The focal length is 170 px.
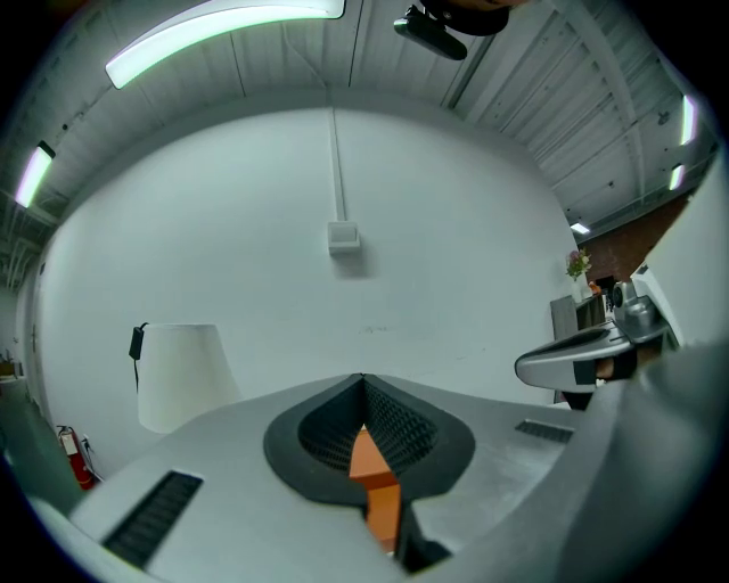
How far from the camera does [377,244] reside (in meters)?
0.504

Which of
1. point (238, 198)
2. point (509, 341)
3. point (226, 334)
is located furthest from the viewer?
point (509, 341)

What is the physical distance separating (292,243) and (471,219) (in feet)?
2.202

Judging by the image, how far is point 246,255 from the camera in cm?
43.1

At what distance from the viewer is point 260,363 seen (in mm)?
388

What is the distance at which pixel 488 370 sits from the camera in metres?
0.494

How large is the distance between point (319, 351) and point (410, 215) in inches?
20.09

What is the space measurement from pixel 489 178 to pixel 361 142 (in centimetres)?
68.8

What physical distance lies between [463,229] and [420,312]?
0.376 m

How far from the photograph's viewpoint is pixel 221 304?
39.5 cm

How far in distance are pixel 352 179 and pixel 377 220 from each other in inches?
7.30

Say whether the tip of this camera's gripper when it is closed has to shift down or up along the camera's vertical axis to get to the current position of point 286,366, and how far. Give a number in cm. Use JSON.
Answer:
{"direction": "down", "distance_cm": 13.6}

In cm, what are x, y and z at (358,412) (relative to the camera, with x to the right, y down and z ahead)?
(-0.3, 7.6, 9.5)

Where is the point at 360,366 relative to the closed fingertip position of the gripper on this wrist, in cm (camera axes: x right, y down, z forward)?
(-1.6, 14.1, 32.1)

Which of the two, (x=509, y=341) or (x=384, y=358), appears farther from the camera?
(x=509, y=341)

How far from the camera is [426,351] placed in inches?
18.47

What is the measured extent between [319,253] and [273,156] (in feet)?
1.513

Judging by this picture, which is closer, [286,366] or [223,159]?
[286,366]

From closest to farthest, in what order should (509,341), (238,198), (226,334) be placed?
1. (226,334)
2. (238,198)
3. (509,341)

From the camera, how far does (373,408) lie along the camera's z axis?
0.303ft

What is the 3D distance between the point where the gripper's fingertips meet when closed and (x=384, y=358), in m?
0.361

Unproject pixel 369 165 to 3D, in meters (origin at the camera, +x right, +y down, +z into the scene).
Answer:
(0.023, -0.477, 0.561)

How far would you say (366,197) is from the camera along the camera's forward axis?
1.737 feet

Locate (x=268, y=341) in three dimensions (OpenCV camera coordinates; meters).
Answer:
(-0.245, 0.126, 0.402)

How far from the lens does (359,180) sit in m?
0.539

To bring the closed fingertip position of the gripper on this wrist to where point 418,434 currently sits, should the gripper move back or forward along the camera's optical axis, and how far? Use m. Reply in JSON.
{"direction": "back", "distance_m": 0.051}
